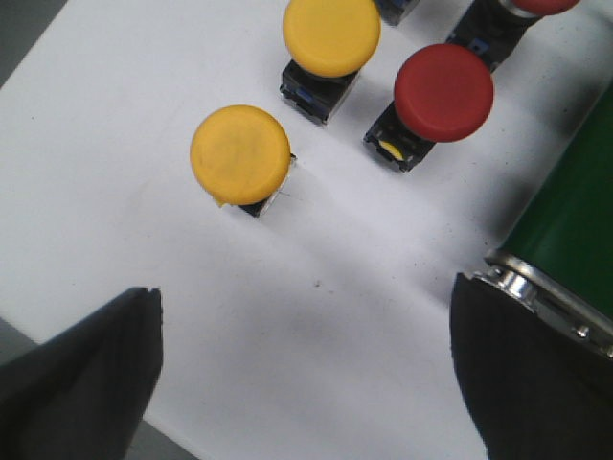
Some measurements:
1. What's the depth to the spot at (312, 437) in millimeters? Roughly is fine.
245
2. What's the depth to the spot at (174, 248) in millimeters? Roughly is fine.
252
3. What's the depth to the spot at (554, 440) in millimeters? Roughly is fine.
78
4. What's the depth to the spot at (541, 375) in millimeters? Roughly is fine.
82
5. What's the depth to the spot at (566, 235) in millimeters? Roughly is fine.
186
